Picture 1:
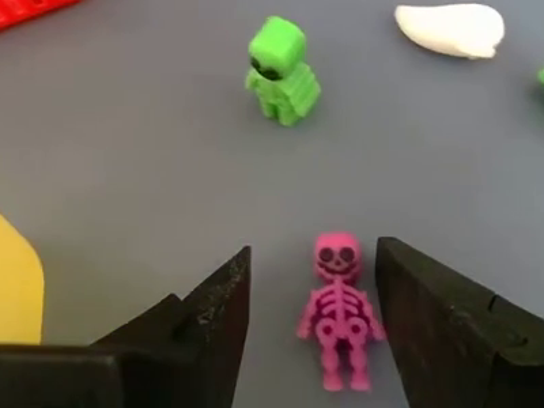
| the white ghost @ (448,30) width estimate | 15 millimeters |
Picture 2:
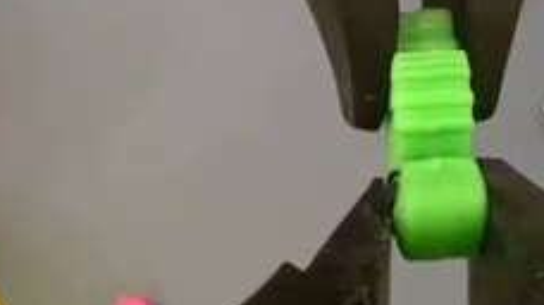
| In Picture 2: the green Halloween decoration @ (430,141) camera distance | 99 millimeters |
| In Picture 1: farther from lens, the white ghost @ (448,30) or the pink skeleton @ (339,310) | the white ghost |
